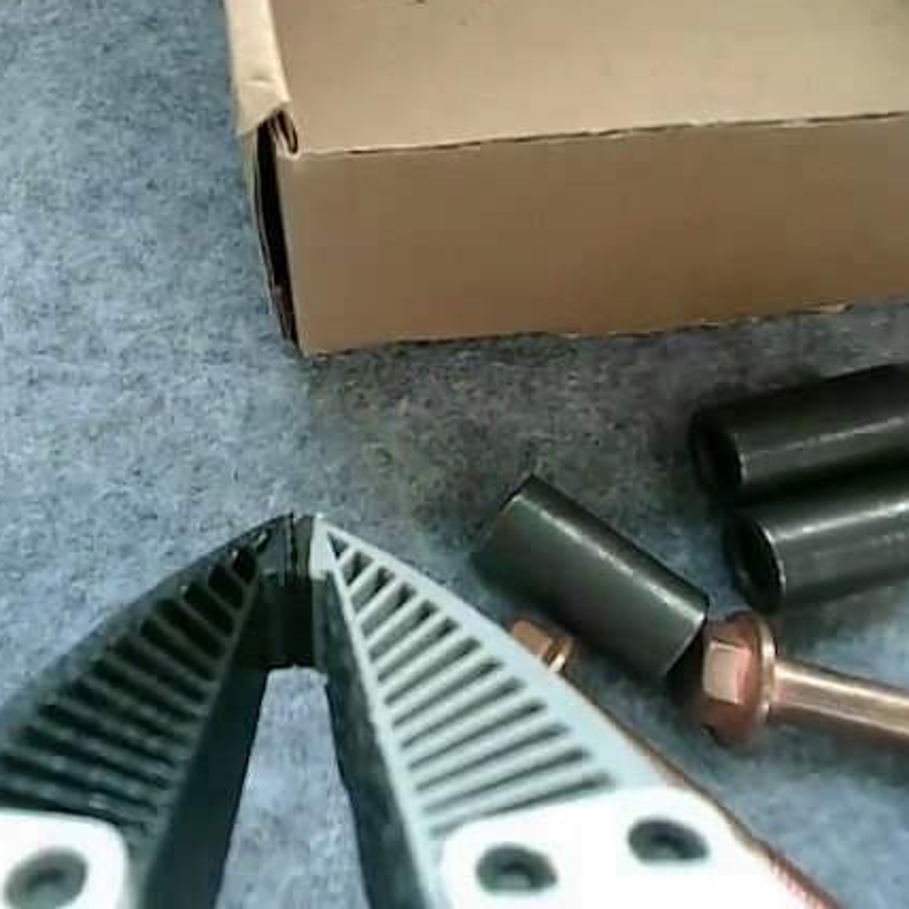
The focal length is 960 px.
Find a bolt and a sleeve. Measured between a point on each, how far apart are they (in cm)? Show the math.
Bolt: pixel (854, 697), depth ≈ 14.3 cm
Sleeve: pixel (595, 574), depth ≈ 14.7 cm
Offset across the image ≈ 4.1 cm
Depth offset = 14.7 - 14.3 = 0.4 cm
Straight-line distance = √(offset across the image² + depth offset²) = √(4.1² + 0.4²) = 4.1 cm
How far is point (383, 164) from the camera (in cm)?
12.1
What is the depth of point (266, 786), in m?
0.150
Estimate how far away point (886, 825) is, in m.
0.146
